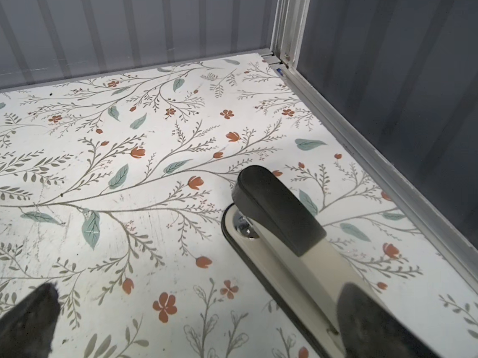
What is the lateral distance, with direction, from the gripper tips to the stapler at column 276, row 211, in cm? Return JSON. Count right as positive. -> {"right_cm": 5.1}
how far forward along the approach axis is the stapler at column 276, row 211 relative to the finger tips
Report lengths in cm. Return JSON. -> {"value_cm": 7.9}
